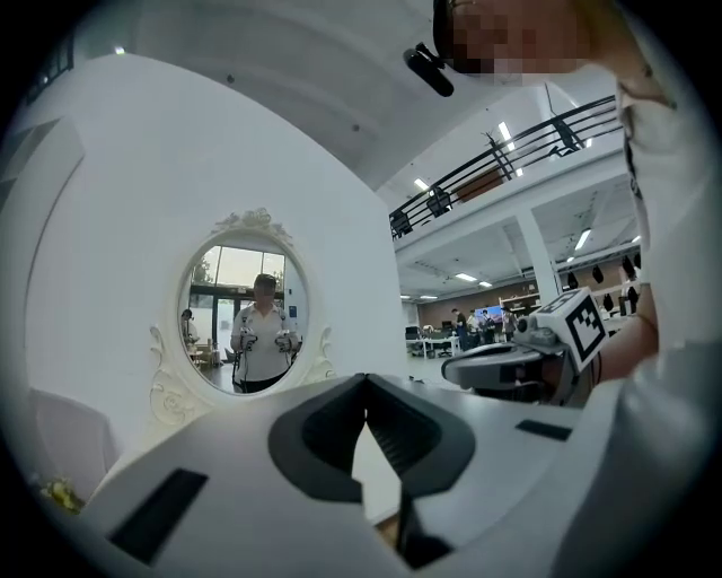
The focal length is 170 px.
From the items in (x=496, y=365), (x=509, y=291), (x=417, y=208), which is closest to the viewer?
(x=496, y=365)

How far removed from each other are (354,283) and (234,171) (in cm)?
72.4

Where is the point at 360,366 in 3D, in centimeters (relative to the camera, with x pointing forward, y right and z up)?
(70.8, -0.8, -34.3)

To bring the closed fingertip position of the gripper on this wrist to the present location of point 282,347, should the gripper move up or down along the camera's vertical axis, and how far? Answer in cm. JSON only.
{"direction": "down", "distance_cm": 15.5}

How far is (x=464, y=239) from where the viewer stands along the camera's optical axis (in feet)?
8.20

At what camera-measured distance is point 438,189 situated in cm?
282.7

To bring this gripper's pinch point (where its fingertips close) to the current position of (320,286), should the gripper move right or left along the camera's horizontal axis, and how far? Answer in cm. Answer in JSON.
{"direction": "left", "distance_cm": 17.2}

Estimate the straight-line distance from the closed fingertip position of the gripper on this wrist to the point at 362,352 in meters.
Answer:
0.67

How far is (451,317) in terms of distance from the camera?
5.61 metres

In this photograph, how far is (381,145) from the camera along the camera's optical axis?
3488 millimetres

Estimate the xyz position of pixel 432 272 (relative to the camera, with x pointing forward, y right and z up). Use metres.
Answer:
(4.149, 1.795, 0.404)

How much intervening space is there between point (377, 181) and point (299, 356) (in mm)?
4867

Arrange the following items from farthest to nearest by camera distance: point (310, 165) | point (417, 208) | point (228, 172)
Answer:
point (417, 208) > point (310, 165) > point (228, 172)

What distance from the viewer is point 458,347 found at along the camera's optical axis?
487.7 cm

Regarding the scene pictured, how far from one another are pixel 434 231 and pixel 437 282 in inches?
106.08

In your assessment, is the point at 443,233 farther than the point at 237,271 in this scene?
Yes

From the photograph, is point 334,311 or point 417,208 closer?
point 334,311

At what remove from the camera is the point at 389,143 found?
3.41 meters

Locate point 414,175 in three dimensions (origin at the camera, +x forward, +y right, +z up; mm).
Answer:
(4059, 1432, 3100)

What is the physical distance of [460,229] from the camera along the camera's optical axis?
233.2 cm

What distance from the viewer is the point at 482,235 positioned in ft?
7.74

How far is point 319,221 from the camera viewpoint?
0.73 m

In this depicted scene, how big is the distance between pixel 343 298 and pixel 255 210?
495 mm

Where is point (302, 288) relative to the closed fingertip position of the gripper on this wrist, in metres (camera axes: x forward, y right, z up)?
(0.527, -0.238, 0.053)

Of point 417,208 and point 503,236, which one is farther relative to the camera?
point 417,208

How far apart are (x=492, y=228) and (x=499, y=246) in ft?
3.74

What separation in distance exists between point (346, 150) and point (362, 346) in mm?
4844
